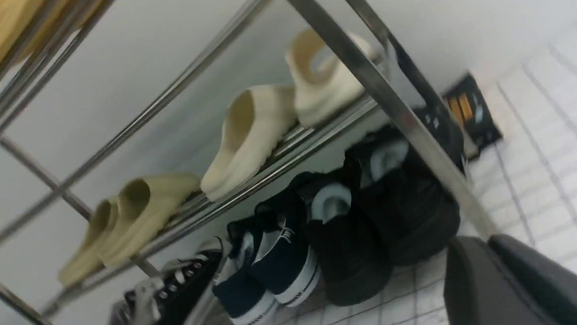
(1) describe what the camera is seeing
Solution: A tilted view of a metal shoe rack with pale slip-on footwear on its bars and dark shoes on the white tiled floor below.
(2) closer to camera: the spot at x=462, y=25 or the shoes located at x=373, y=217?
Solution: the shoes located at x=373, y=217
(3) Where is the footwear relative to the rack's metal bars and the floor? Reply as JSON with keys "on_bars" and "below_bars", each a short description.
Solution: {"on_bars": "cream or beige slip-on footwear", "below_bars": "dark shoes on the tiled floor"}
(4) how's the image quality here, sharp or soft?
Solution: Soft, a bit blurry
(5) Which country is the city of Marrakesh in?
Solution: Marrakesh is in Morocco.
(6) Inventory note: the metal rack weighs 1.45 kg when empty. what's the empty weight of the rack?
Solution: 1.45 kg
